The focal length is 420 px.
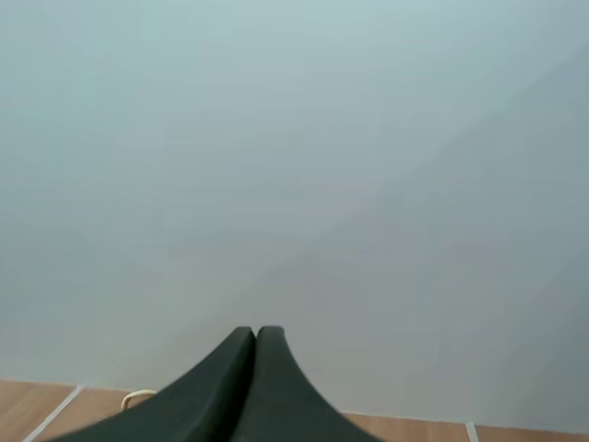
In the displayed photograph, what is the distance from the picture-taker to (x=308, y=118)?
0.505m

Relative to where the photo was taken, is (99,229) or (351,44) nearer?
(351,44)

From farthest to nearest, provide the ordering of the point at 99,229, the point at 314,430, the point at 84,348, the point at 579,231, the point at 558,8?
the point at 84,348 > the point at 99,229 > the point at 579,231 > the point at 558,8 > the point at 314,430

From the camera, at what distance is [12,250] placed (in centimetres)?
62.9

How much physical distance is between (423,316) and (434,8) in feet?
1.232

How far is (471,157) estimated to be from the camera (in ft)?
1.595

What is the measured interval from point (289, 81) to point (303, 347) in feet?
1.188

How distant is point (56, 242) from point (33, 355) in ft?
0.719

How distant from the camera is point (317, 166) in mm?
519

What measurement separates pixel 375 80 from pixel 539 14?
0.182m

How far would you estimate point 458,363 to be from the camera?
0.562 meters

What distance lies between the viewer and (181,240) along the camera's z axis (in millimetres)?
577

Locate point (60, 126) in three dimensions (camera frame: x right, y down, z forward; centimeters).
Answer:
(-31.2, -12.6, 56.0)

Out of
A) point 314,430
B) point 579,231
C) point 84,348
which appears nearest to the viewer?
point 314,430

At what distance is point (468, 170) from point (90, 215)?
508 millimetres

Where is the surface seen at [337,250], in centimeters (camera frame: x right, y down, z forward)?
(5.7, 4.0, 54.5)

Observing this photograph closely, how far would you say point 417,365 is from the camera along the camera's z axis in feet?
1.881

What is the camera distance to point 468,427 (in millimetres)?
577

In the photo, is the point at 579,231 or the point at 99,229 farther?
the point at 99,229

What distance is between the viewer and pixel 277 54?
1.610 feet

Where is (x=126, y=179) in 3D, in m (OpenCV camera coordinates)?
(-0.226, -0.056, 0.565)

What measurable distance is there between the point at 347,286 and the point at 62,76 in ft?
1.508

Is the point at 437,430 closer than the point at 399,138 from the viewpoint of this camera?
No
